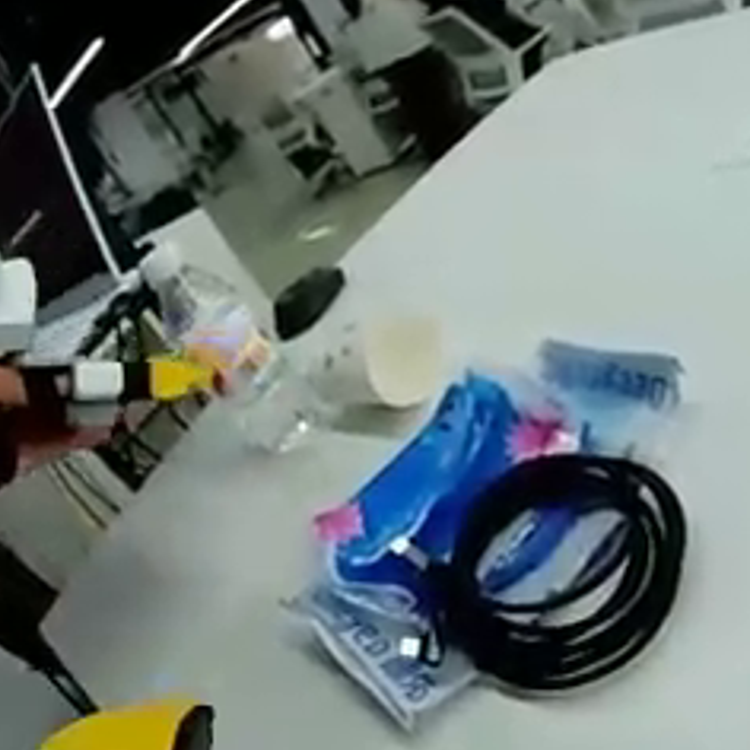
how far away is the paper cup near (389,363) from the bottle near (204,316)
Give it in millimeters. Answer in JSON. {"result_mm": 132}
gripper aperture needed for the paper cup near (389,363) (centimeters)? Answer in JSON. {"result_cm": 5.6}
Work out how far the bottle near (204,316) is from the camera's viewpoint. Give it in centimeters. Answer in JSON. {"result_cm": 42.9}
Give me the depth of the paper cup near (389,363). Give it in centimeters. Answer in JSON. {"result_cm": 44.1}
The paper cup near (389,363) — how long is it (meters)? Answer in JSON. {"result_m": 0.084}
